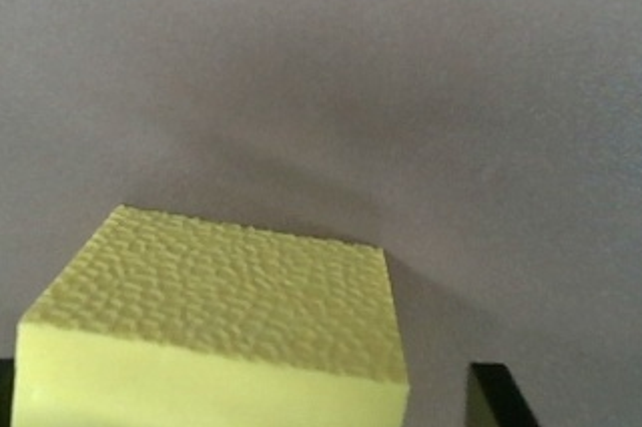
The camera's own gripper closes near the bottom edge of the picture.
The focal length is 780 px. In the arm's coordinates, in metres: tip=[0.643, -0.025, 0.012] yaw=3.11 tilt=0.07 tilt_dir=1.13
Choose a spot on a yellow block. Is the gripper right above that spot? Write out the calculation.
Yellow block: at (215, 399)
Where the gripper would land: (244, 408)
Error right in the picture ≈ 0.000 m
Error up in the picture ≈ 0.025 m
Picture right, in the arm's axes = (cos(yaw), sin(yaw)) = (cos(3.11), sin(3.11)) = (-1.000, 0.032)
Picture up, in the arm's axes = (-sin(yaw), cos(yaw)) = (-0.032, -1.000)
Move = error right × picture right + error up × picture up = 0.000 × (-1.000, 0.032) + 0.025 × (-0.032, -1.000) = (-0.001, -0.025) m
Goal = tip + move = (0.643, -0.025) + (-0.001, -0.025) = (0.642, -0.050) m
Length of the move = √((-0.001)² + (-0.025)²) = 0.025 m
Lined up (within 0.02 m)? 0.025 ≥ 0.02, so no
